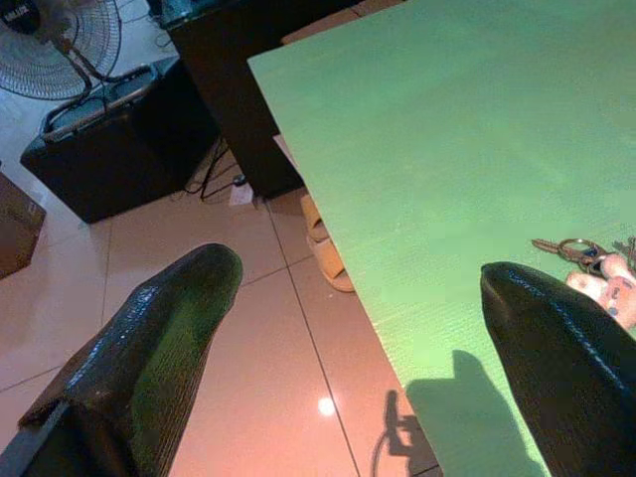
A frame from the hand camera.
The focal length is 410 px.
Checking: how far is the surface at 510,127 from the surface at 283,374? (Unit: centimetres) Around 66.5 centimetres.
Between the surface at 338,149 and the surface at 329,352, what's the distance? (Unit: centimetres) It comes to 56.8 centimetres.
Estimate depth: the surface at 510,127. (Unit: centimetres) I'd estimate 31.4 centimetres.
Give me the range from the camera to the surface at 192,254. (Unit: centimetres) Roughly 9.6 centimetres from the viewpoint.
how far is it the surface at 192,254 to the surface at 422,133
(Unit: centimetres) Close to 28.2 centimetres.
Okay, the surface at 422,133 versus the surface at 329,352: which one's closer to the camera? Looks like the surface at 422,133.
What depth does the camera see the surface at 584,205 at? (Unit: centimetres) 25.1 centimetres from the camera.
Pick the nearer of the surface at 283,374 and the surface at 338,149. Closer: the surface at 338,149
